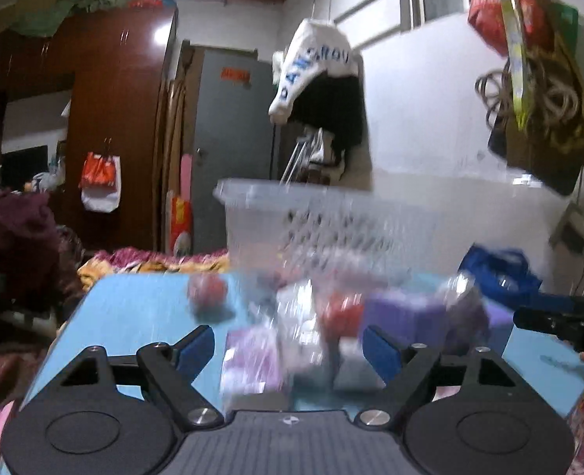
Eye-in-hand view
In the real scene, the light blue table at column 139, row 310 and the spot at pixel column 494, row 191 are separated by 0.938 m, point to point.
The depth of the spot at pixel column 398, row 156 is 1.164 m.
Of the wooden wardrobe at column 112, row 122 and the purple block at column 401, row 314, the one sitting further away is the wooden wardrobe.
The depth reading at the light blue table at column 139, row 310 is 0.273 m.
